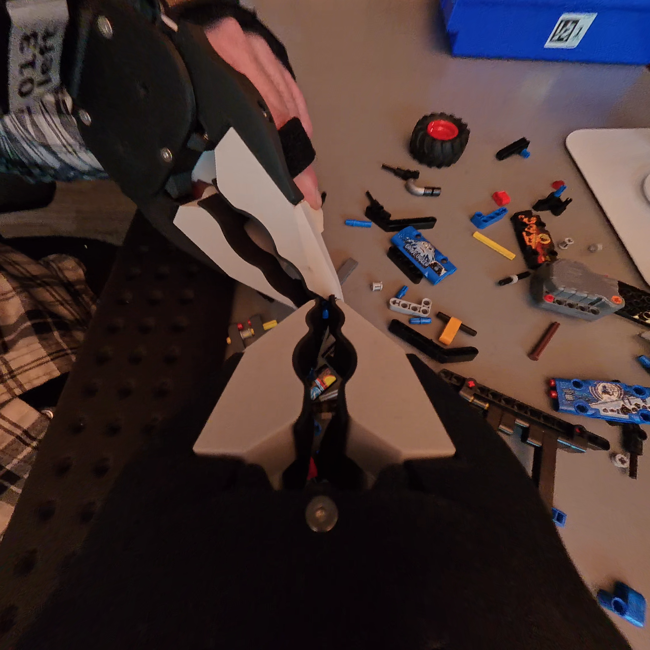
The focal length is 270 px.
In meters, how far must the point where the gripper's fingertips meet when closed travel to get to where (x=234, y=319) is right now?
0.095

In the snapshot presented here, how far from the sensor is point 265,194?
0.128m

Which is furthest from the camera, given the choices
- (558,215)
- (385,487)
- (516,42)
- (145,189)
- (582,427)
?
(516,42)

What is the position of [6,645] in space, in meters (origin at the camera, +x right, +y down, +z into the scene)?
(-0.144, 0.145, 0.124)

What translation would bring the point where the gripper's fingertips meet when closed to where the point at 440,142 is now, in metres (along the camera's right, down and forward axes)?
(0.112, -0.162, 0.113)

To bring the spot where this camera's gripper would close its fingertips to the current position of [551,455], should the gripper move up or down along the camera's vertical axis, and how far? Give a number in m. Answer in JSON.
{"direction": "down", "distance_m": 0.091}

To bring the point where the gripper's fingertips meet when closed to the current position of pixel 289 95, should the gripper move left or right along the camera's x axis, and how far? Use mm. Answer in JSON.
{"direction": "left", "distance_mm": 22}

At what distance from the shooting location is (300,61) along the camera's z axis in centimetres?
37.4

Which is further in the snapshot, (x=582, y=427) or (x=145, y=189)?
(x=582, y=427)

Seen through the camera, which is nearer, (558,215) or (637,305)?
(637,305)

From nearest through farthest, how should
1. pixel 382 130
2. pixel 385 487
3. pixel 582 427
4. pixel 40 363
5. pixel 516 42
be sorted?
pixel 385 487 → pixel 582 427 → pixel 40 363 → pixel 382 130 → pixel 516 42

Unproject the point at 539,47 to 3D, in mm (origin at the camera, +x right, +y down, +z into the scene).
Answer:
(281, -365, 359)

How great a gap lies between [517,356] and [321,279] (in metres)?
0.162

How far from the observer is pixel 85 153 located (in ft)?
0.775

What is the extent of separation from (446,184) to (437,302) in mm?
140

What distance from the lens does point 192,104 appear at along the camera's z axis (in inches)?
4.40

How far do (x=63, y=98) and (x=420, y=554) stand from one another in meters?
0.341

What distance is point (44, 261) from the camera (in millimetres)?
349

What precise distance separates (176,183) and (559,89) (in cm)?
48.2

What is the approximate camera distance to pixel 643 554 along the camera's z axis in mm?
153

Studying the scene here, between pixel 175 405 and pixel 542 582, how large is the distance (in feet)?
0.574

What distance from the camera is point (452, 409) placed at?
2.91 inches

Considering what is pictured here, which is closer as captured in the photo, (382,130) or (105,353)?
(105,353)

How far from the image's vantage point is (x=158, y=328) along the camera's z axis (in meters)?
0.188

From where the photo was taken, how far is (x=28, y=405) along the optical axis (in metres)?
0.193

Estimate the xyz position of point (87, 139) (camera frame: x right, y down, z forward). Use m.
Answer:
(-0.116, -0.091, 0.134)

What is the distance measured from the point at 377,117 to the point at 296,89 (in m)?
0.194
